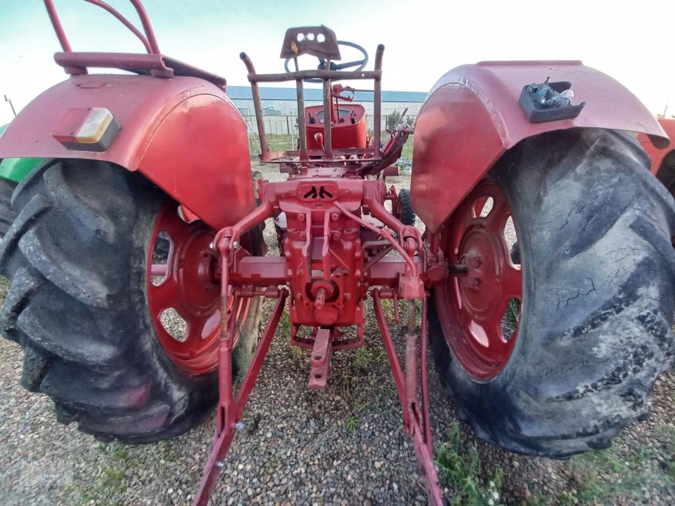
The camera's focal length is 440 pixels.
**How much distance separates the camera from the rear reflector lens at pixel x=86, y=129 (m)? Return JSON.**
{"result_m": 1.35}

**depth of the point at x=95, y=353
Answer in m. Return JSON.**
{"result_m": 1.45}

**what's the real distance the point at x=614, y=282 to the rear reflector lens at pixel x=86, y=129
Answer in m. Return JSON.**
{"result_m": 1.61}

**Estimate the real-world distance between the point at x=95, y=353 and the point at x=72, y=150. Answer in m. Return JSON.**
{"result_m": 0.65}

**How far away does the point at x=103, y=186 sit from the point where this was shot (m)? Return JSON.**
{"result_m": 1.49}

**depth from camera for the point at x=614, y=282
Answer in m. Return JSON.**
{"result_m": 1.25}

